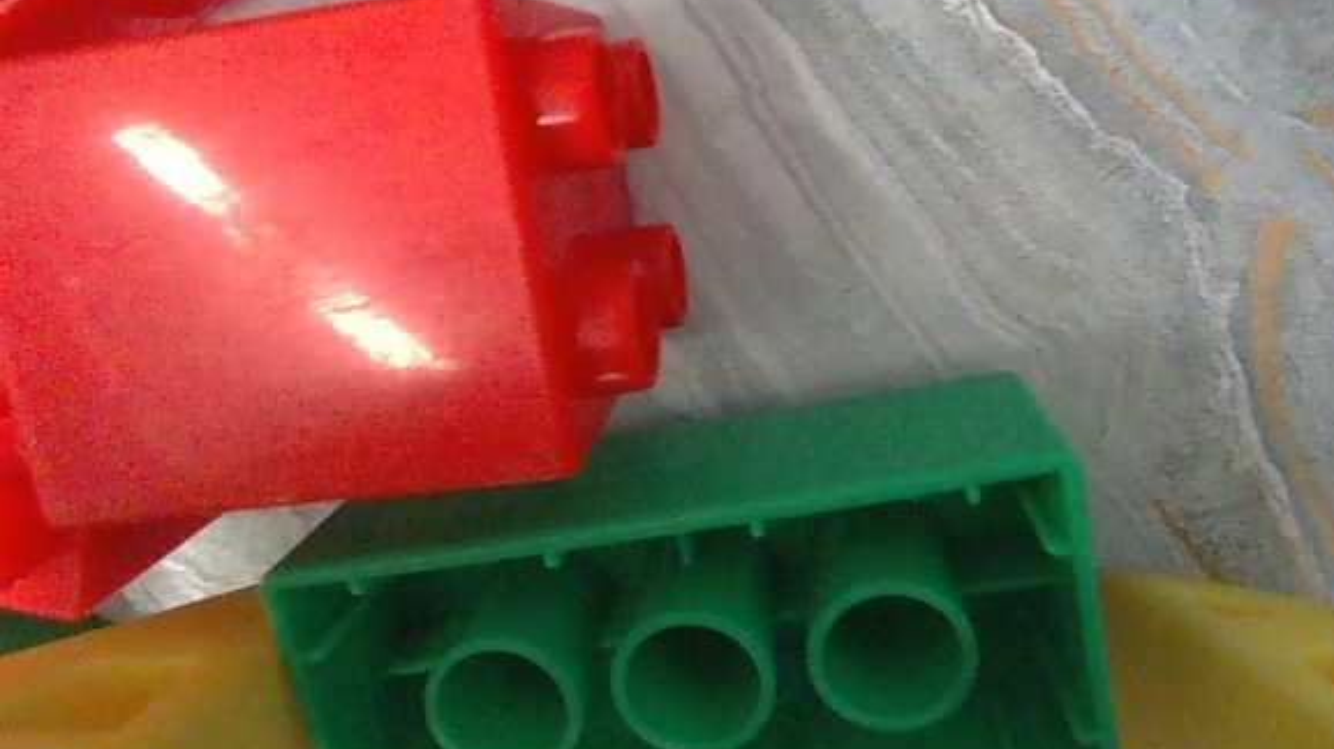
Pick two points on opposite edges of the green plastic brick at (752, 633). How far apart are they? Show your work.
Real size ~ 6.4 cm
Opposite edges: (300, 696), (1095, 587)
Apparent size = sqrt((1095 - 300)**2 + (696 - 587)**2) = 802 px
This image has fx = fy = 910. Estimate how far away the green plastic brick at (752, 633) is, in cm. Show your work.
Distance from the camera = focal length * real size / apparent size = 910 * 6.4 / 802 = 7.3 cm
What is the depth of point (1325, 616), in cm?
7.4
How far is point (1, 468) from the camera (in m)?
0.07
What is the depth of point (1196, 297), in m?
0.09
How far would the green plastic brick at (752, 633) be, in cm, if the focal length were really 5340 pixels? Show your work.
Distance from the camera = focal length * real size / apparent size = 5340 * 6.4 / 802 = 42.6 cm
